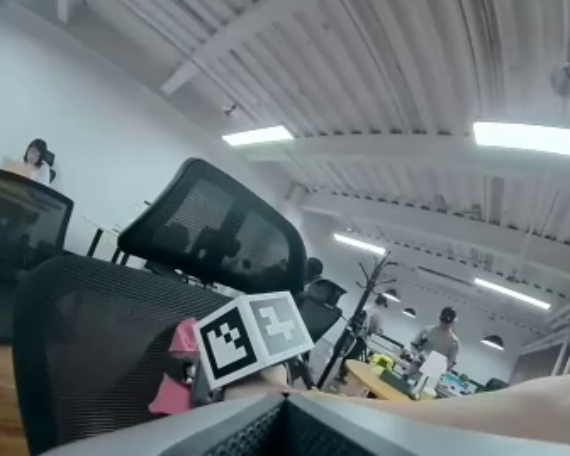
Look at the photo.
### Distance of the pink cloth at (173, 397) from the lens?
10.0 inches

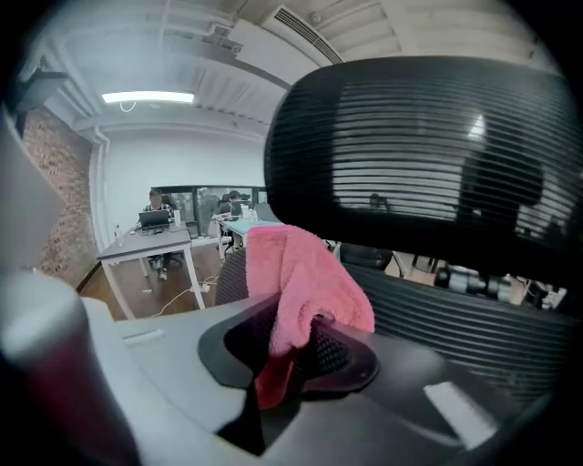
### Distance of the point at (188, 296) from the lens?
50.2 inches

